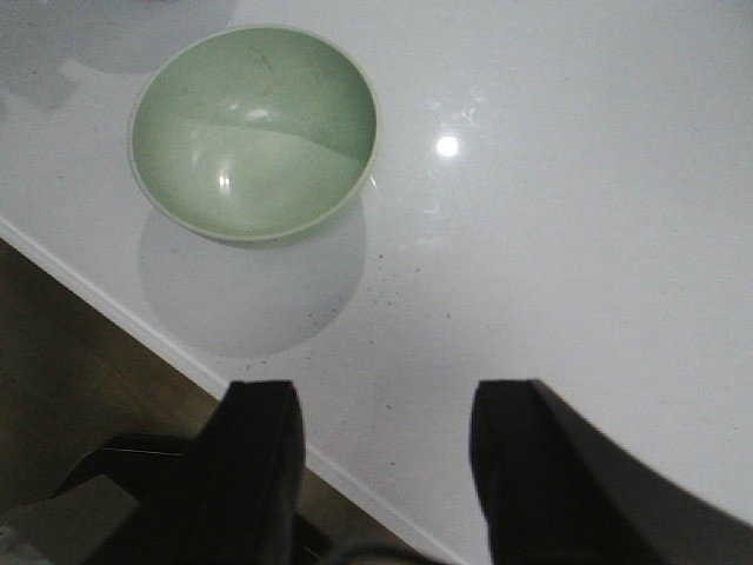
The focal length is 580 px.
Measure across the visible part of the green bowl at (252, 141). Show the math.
Real span ≈ 12.9 cm
Opposite edges: (130, 134), (377, 134)
Span in pixels = 377 - 130 = 247 px
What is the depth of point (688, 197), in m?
0.364
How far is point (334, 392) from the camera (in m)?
0.323
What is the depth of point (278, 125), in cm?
36.4
